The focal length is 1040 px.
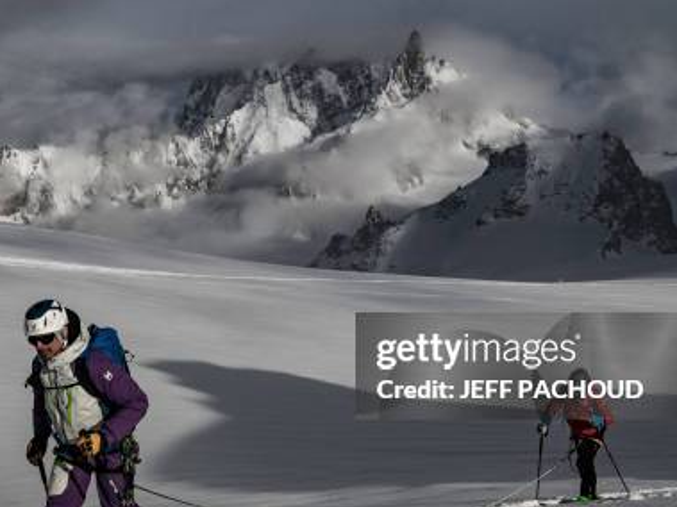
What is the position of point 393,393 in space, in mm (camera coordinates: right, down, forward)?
(1328, 3397, 25352)

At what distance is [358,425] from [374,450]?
2876 millimetres

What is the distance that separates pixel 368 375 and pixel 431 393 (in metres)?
2.30

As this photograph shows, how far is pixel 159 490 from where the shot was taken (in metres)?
14.8

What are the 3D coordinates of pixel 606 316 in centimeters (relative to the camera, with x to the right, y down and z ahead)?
(971, 231, 3868)

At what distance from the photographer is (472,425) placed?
21.7m

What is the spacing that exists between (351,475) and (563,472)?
3.09 meters

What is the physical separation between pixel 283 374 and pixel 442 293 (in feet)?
61.6

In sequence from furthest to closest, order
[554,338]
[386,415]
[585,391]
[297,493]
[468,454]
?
[554,338]
[386,415]
[468,454]
[297,493]
[585,391]

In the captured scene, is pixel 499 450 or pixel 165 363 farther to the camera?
pixel 165 363

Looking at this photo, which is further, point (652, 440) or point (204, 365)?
point (204, 365)

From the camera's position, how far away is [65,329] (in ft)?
21.7

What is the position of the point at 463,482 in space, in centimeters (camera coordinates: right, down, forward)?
(164, 303, 1389)

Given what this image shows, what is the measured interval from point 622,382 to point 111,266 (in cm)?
2283

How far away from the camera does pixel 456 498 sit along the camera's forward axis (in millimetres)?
11701

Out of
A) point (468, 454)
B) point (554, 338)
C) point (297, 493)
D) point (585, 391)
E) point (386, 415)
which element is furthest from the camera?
point (554, 338)

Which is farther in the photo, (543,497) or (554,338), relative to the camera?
(554,338)

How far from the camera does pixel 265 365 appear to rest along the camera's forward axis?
26.7m

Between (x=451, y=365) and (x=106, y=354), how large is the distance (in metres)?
22.3

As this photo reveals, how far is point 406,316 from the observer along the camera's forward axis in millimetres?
34644

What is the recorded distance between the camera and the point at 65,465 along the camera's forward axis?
6.67 metres

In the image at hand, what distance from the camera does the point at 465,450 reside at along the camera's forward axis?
60.7 ft

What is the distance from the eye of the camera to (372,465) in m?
17.0
